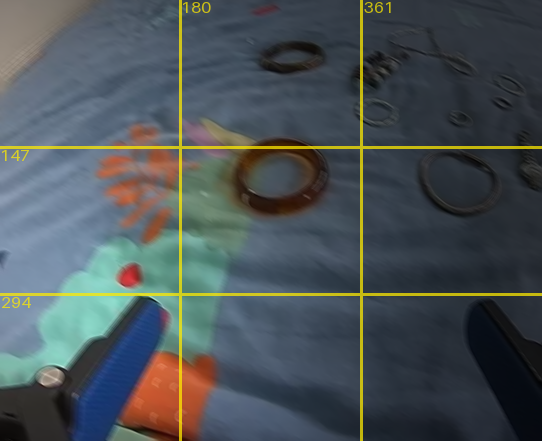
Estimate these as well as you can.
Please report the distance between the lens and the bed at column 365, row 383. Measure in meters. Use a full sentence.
In camera coordinates, the bed at column 365, row 383 has a depth of 0.19 m.
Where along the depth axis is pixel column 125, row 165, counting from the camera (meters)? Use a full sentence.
The depth of pixel column 125, row 165 is 0.33 m.
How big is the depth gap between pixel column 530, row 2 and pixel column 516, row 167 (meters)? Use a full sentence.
The depth gap between pixel column 516, row 167 and the farther pixel column 530, row 2 is 0.33 m.
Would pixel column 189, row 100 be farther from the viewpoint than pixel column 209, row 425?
yes
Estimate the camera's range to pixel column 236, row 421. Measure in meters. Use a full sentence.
From where the picture was taken, pixel column 236, row 421 is about 0.18 m away.
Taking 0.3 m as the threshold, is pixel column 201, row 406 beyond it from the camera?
no
